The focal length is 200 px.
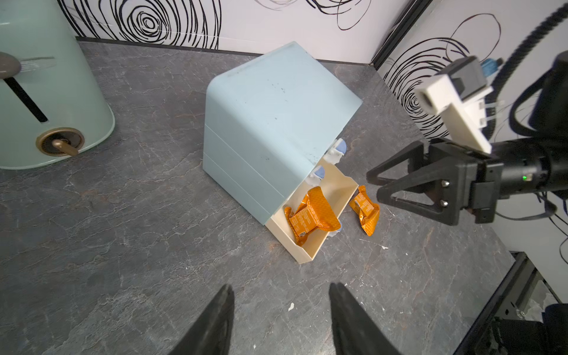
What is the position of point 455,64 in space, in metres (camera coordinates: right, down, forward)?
(0.168, -0.104, 0.192)

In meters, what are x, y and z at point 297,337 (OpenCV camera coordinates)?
(0.021, 0.201, 0.268)

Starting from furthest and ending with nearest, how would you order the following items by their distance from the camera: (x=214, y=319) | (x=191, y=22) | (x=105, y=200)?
(x=191, y=22) > (x=105, y=200) > (x=214, y=319)

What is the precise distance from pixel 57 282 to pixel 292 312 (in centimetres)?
27.3

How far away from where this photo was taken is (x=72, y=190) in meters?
0.252

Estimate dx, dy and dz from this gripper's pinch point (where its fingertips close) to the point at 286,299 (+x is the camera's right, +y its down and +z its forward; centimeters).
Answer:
(0.6, 11.1, 18.9)

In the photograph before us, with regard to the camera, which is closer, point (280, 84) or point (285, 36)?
point (280, 84)

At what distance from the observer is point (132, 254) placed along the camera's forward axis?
0.245 m

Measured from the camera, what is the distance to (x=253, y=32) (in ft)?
1.701

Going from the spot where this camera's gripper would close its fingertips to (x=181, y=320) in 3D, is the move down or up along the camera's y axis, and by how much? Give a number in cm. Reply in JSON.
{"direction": "down", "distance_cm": 10.5}

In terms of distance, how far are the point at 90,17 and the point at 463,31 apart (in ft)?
3.005

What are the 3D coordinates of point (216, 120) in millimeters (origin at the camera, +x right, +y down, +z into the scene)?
(-73, -60, 220)

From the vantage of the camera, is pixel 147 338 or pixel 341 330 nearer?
pixel 341 330

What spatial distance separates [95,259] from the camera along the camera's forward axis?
0.231 meters

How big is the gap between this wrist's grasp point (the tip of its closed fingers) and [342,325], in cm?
3.0

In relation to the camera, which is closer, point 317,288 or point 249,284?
point 249,284

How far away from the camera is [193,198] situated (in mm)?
302

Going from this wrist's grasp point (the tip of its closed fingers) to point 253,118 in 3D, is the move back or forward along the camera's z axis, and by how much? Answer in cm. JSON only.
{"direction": "forward", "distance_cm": 10.2}

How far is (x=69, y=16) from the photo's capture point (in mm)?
355

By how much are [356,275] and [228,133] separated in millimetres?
301

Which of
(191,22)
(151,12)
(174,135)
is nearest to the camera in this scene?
(174,135)

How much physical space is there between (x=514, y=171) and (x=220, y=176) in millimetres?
338

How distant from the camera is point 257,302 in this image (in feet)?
0.885

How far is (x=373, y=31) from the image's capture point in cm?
70.2

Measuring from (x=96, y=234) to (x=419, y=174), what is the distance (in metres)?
0.378

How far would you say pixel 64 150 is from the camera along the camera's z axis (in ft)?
0.747

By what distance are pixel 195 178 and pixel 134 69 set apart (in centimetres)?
23.5
